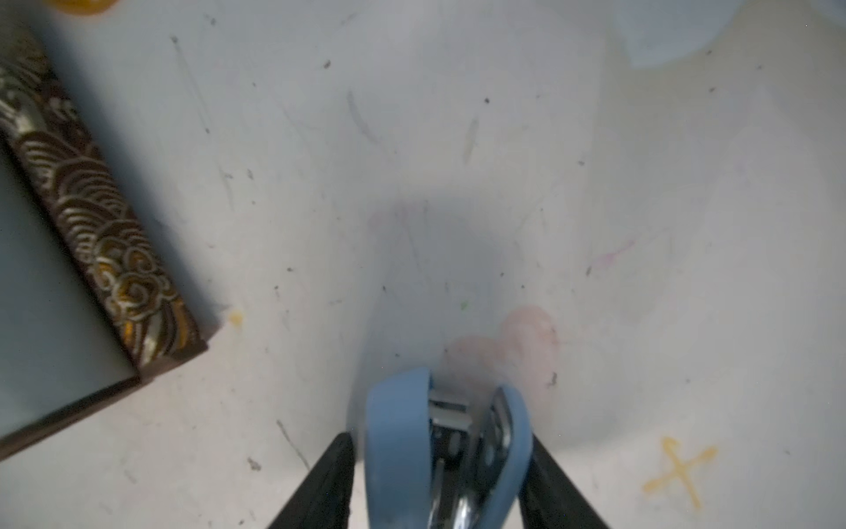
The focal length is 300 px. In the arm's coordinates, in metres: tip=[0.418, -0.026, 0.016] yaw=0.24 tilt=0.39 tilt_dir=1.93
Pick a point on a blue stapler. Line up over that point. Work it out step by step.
Blue stapler: at (398, 448)
Where the gripper would land: (426, 446)
Error right in the image ~ -0.006 m
Error up in the image ~ 0.014 m
Image right, in the arm's axes = (cos(yaw), sin(yaw)) = (cos(0.24), sin(0.24)) = (0.971, 0.238)
Image up, in the arm's axes = (-sin(yaw), cos(yaw)) = (-0.238, 0.971)
Move = error right * image right + error up * image up = -0.006 * (0.971, 0.238) + 0.014 * (-0.238, 0.971) = (-0.009, 0.012) m
New position = tip + move = (0.418, -0.026) + (-0.009, 0.012) = (0.409, -0.014) m
Length of the move = sqrt((-0.009)**2 + 0.012**2) = 0.015 m
Lined up before the move (within 0.02 m)? 0.015 < 0.02, so yes
